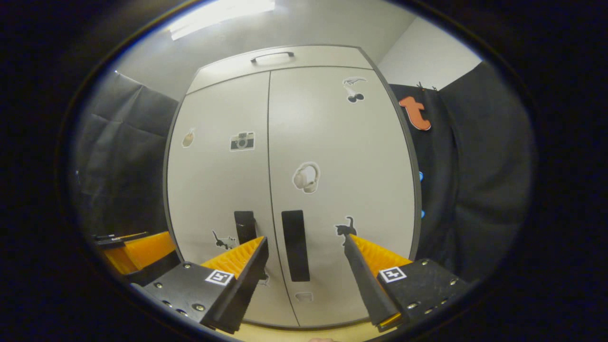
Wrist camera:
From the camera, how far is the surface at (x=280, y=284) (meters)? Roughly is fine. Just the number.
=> 0.19
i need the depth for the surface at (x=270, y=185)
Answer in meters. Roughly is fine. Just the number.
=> 0.22
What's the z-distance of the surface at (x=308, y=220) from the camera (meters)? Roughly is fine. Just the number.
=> 0.21
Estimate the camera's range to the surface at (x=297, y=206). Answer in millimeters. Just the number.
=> 212
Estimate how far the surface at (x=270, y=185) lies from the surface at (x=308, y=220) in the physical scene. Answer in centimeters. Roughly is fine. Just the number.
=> 8
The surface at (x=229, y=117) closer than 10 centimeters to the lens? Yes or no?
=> No
